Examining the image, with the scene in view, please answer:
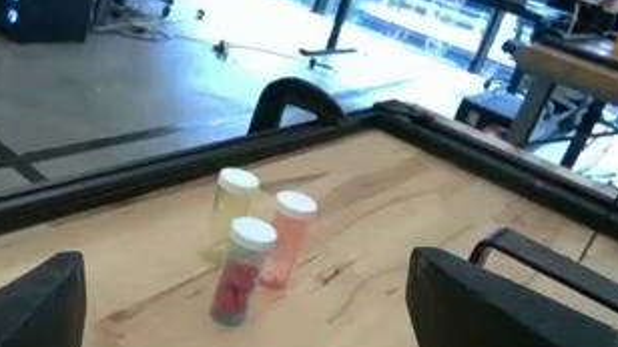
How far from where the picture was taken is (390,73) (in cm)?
409.6

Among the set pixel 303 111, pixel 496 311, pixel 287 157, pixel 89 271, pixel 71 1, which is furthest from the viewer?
pixel 71 1

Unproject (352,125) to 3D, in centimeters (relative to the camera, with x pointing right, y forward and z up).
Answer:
(4.6, 78.0, 5.6)

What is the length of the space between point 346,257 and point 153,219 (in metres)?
0.149

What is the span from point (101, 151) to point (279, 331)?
1997 mm

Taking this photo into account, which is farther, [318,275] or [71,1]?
[71,1]

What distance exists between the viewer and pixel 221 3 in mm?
4462

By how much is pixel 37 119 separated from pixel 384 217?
205.3 centimetres

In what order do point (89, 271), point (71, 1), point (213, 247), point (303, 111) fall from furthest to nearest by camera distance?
1. point (71, 1)
2. point (303, 111)
3. point (213, 247)
4. point (89, 271)

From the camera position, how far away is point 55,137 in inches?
87.64

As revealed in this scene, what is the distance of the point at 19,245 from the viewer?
1.255ft

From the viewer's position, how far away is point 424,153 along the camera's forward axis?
0.782m

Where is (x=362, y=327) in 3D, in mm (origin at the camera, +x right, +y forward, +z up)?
(32, 429, -98)

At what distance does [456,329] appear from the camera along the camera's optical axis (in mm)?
95

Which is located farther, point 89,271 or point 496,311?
point 89,271

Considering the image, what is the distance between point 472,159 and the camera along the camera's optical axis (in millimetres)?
779

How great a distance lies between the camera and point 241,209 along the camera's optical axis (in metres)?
0.431

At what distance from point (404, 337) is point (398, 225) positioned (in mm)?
164

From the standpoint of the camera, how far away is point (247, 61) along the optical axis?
12.114 feet

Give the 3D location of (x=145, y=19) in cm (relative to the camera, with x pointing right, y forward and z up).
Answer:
(-99.9, 385.2, 94.5)

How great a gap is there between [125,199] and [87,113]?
218.9 cm

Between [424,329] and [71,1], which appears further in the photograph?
[71,1]

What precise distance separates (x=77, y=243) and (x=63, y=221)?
29 millimetres
